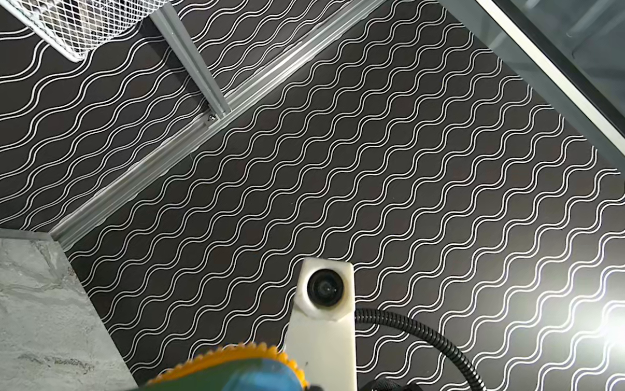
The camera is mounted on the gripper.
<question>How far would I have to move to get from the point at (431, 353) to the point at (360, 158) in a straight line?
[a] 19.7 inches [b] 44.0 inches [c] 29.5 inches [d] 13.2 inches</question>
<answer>[d] 13.2 inches</answer>
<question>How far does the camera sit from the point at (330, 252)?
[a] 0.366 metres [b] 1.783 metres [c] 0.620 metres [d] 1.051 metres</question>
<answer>[c] 0.620 metres</answer>
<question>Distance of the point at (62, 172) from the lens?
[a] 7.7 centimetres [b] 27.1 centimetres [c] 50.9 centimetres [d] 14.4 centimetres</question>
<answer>[c] 50.9 centimetres</answer>
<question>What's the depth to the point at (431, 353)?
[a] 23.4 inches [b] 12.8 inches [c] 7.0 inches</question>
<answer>[a] 23.4 inches</answer>
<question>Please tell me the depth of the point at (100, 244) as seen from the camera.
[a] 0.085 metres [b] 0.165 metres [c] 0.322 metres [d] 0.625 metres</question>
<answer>[d] 0.625 metres</answer>
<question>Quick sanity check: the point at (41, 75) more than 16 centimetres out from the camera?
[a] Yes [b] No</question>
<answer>[a] Yes</answer>
